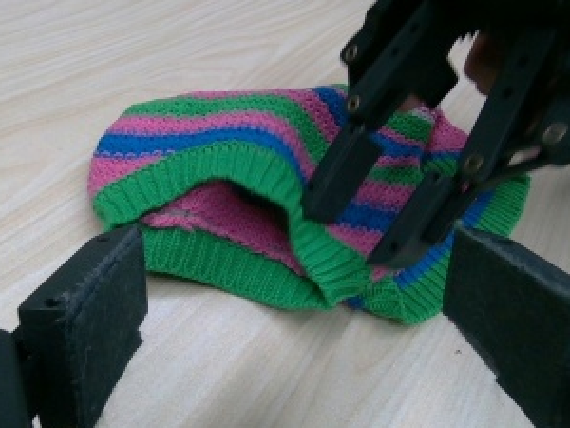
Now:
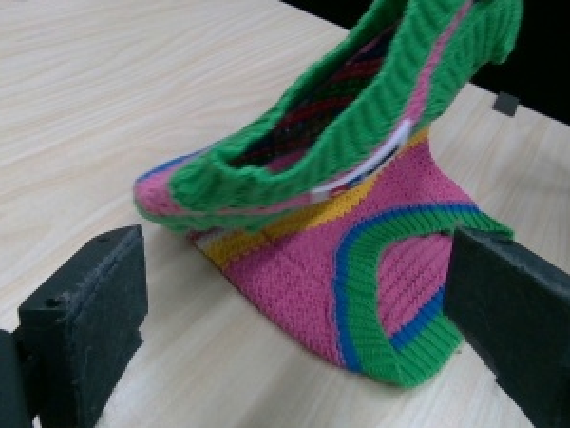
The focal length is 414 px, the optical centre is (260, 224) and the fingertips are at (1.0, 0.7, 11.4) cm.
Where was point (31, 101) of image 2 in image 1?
[26, 40]
